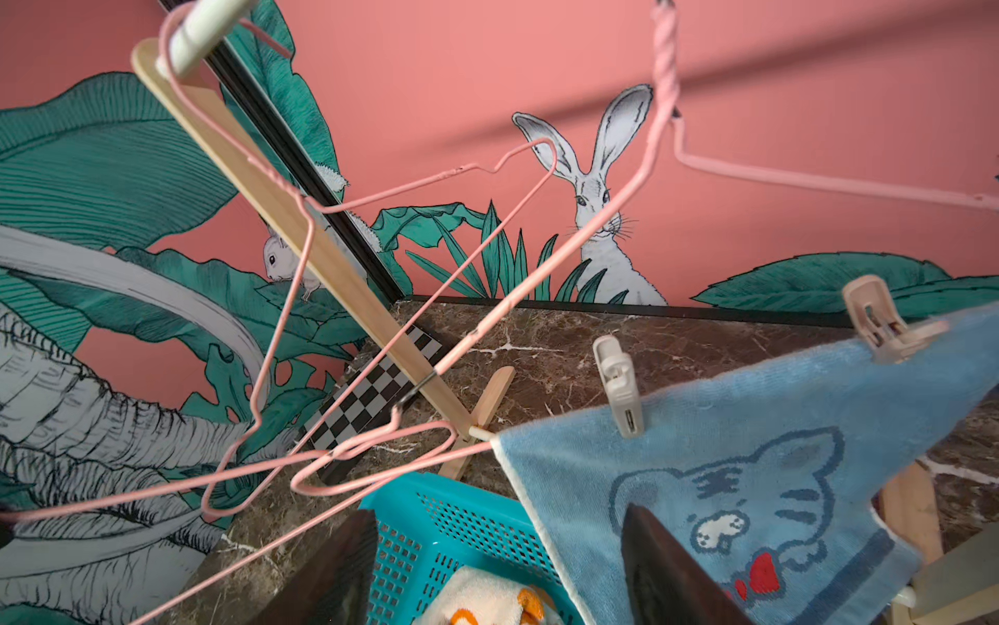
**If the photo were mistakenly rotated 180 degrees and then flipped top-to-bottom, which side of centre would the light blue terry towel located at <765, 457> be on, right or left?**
left

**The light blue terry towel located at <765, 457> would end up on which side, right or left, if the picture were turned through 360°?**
right

